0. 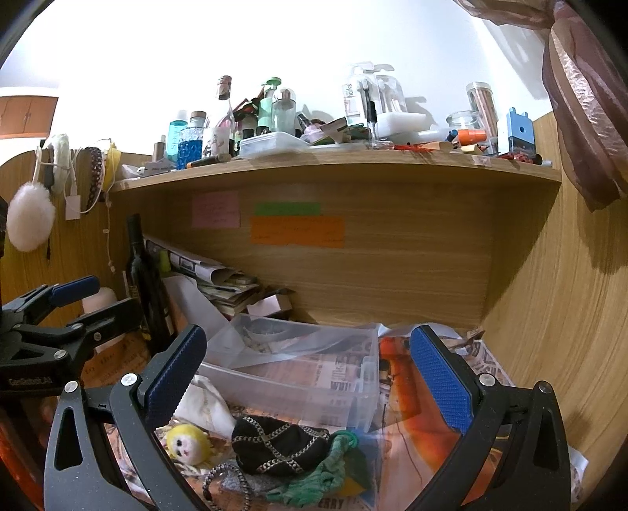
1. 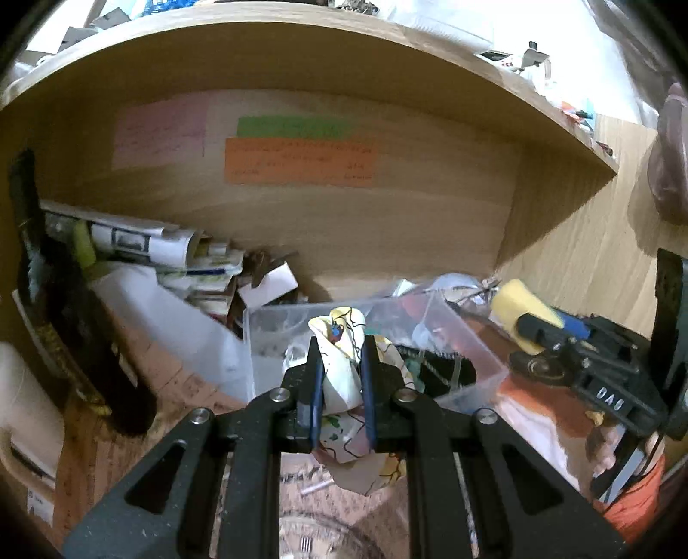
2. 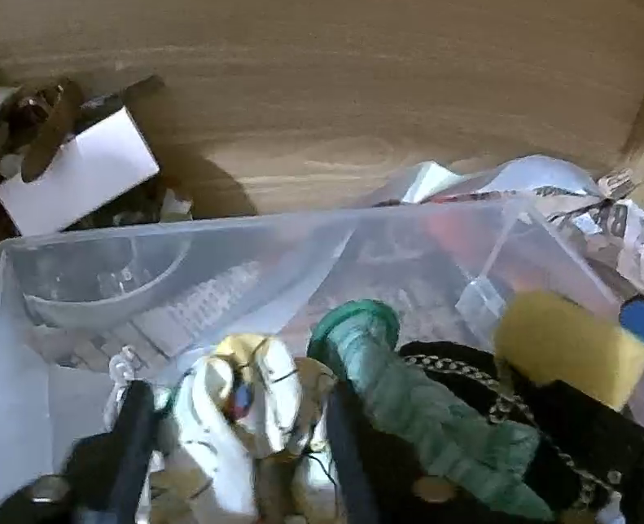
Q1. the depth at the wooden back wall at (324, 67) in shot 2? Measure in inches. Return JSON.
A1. {"result_in": 11.1}

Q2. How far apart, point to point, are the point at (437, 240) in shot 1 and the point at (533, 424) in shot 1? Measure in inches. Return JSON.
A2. {"result_in": 13.2}

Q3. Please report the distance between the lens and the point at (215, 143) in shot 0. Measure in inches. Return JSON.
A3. {"result_in": 12.2}

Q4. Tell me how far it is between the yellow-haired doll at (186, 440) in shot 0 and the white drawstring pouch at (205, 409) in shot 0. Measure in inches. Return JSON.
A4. {"result_in": 2.3}

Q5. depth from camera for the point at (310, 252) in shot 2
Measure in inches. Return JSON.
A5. {"result_in": 9.2}

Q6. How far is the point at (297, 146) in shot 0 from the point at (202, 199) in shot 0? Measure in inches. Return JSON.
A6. {"result_in": 15.1}

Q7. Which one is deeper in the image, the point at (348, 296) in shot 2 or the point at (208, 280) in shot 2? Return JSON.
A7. {"result": "point at (348, 296) in shot 2"}

